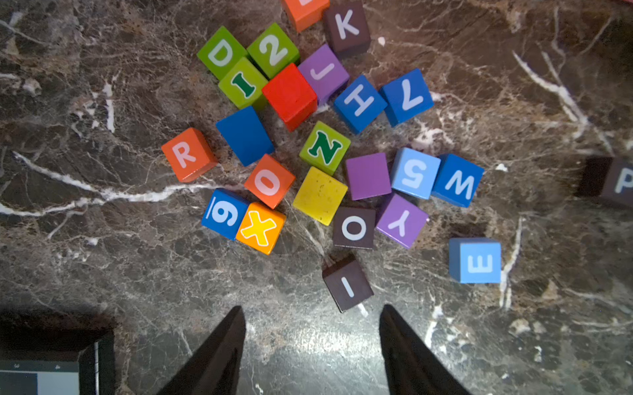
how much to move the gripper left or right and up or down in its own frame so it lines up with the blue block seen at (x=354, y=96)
right: 3.3 cm; up: 7.2 cm
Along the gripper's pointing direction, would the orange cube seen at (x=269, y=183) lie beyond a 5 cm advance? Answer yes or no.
yes
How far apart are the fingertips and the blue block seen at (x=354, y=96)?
14.1 cm
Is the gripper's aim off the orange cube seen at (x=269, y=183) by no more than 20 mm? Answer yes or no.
no
